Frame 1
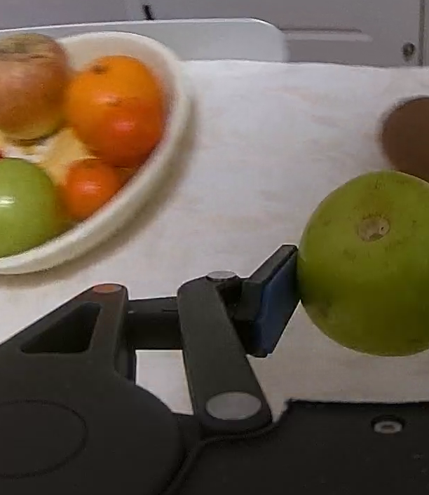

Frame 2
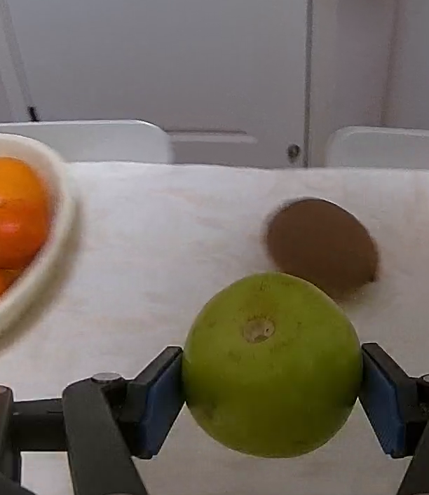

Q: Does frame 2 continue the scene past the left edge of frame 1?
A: no
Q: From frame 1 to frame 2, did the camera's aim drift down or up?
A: up
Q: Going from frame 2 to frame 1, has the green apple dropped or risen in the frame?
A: risen
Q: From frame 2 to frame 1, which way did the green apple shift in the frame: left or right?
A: right
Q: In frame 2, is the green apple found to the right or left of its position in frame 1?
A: left
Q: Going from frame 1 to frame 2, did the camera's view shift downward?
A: no
